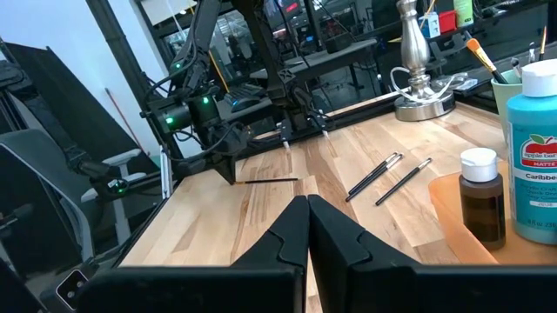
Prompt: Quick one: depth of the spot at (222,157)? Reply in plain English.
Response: Around 23.3 in.

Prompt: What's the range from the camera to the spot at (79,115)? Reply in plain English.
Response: Depth: 92.7 in.

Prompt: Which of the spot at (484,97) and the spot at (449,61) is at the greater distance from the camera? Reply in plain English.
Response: The spot at (449,61), I'd say.

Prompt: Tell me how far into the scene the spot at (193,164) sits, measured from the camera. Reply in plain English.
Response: Around 31.2 in.

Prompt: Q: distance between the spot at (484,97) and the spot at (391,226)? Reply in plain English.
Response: My estimate is 16.5 in.

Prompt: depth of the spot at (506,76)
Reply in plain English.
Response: Around 15.6 in.

